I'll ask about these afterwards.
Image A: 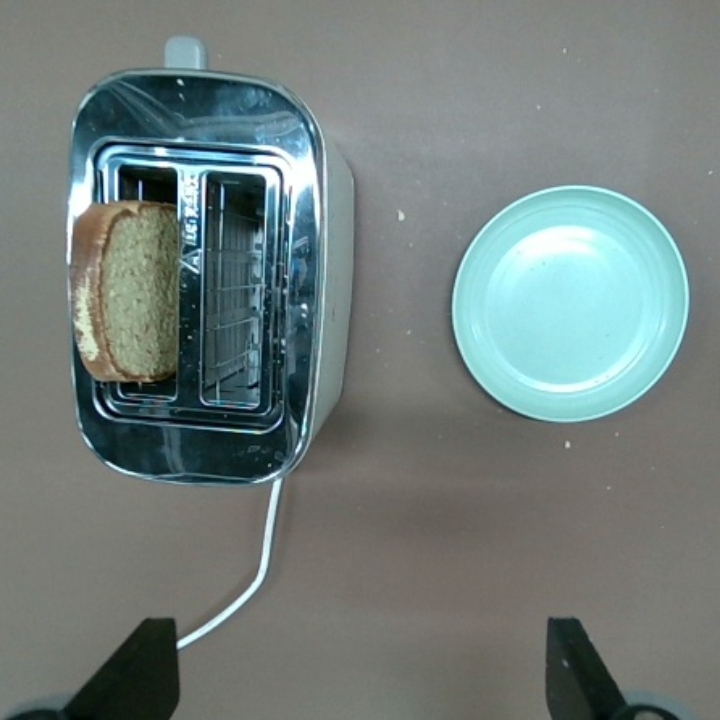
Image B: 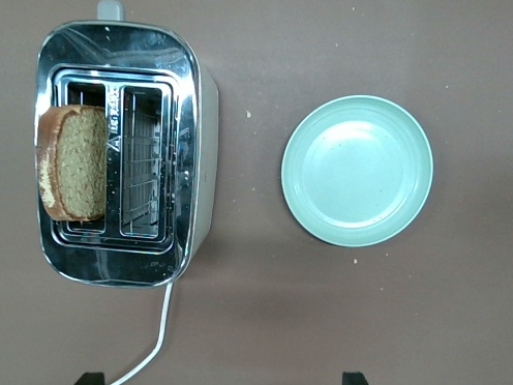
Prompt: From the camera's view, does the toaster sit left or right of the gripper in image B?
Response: left

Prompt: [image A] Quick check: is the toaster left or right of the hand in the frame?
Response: left

